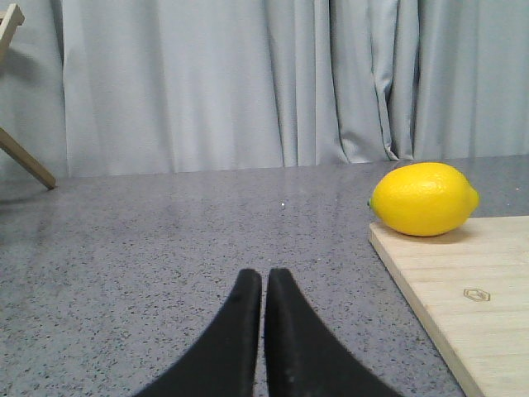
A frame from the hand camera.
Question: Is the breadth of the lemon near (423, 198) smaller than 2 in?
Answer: no

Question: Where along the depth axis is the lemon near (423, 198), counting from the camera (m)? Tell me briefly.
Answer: The lemon near (423, 198) sits 0.347 m from the camera.

